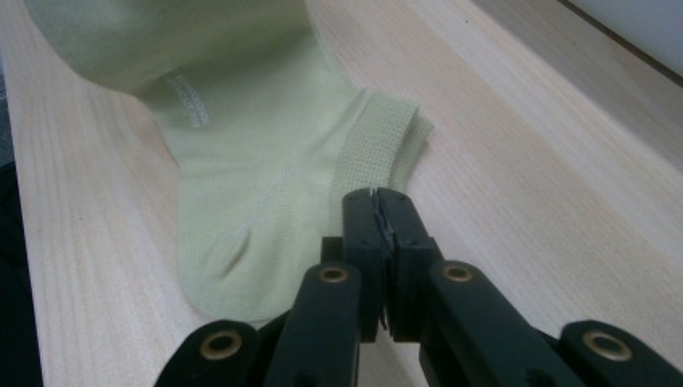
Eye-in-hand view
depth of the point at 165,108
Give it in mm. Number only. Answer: 146
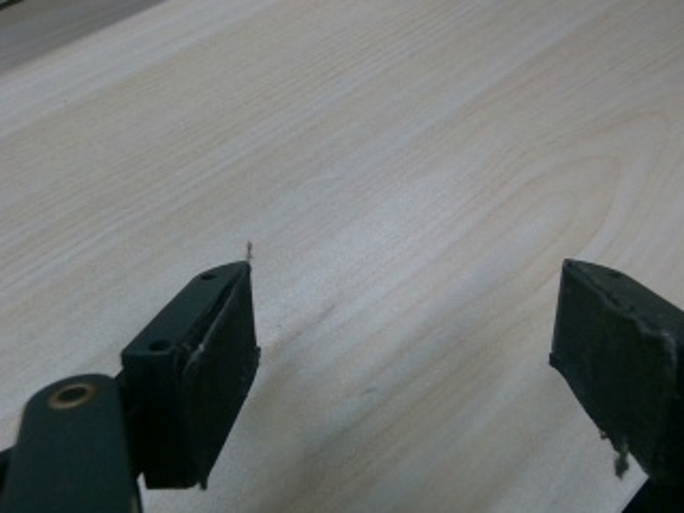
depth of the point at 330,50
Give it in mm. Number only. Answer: 165
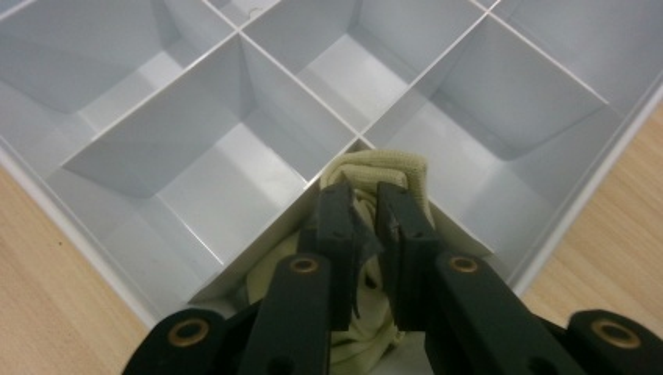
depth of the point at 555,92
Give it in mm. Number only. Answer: 139
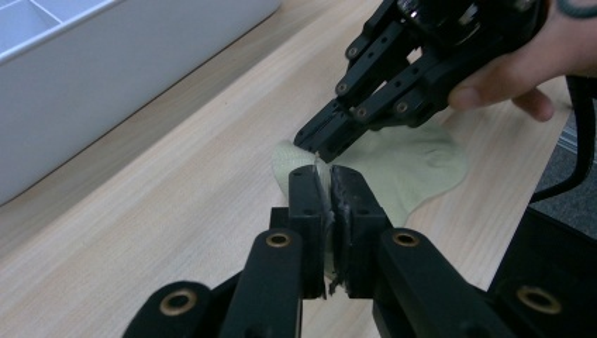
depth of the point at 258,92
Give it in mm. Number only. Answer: 235
